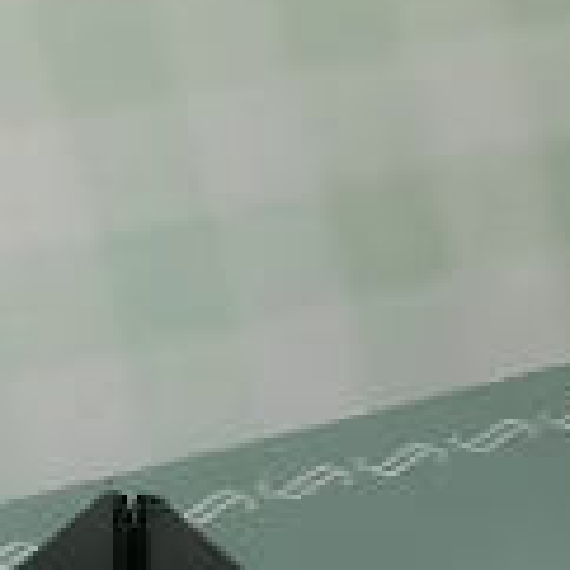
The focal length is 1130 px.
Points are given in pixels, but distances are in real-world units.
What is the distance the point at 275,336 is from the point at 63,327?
0.07 m

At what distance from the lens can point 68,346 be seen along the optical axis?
349 mm

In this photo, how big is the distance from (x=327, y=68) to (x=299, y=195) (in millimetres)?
42

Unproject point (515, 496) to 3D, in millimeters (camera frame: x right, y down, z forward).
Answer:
(79, 73, 398)

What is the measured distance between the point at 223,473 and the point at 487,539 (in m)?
0.10

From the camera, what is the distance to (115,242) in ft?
1.16

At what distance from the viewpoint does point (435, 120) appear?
38.8 cm

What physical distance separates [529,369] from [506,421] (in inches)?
0.77

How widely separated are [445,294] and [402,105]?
0.06 meters

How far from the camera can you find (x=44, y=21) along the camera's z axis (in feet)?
1.14

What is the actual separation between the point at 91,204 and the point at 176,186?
1.10 inches

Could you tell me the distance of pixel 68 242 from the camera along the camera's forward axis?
349mm

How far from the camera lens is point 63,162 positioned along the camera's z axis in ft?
1.14

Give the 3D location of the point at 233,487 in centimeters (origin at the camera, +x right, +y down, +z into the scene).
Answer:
(-1.7, 6.6, 36.6)

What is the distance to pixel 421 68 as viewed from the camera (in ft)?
1.27

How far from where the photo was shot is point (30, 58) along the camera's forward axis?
34.5 centimetres

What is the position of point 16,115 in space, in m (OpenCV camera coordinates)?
(-0.082, -0.052, 0.344)

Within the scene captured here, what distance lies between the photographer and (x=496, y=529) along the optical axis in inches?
15.59
